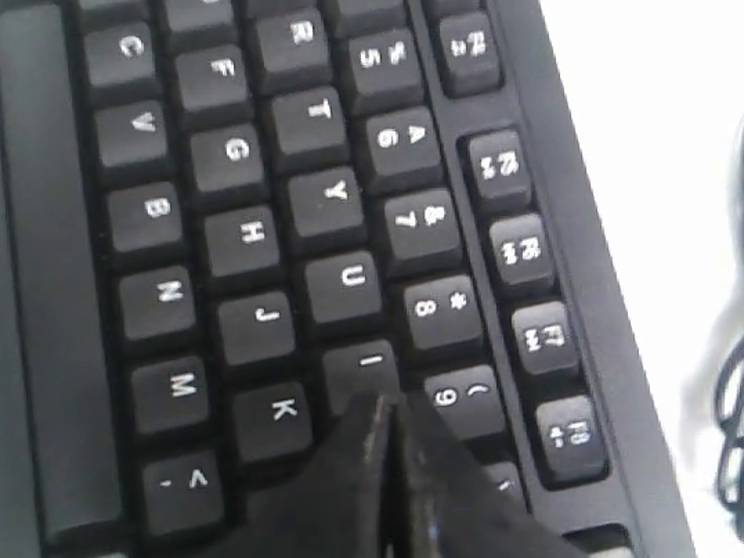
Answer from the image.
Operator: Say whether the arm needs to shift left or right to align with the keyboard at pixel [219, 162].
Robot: Left.
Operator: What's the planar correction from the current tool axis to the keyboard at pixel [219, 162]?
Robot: 3.6 centimetres left, then 4.7 centimetres up.
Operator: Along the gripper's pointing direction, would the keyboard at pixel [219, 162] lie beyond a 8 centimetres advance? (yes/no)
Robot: No.
